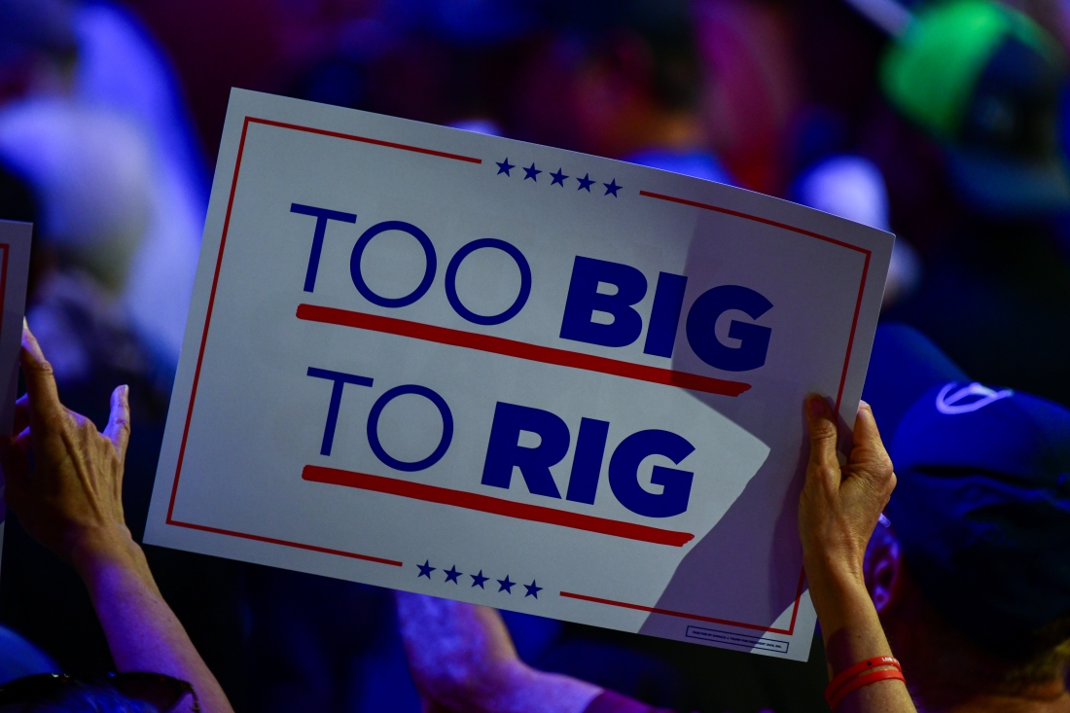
Let me know the depth of the red wristband at 856,671. Answer in inches. Digits only.
Answer:
37.9
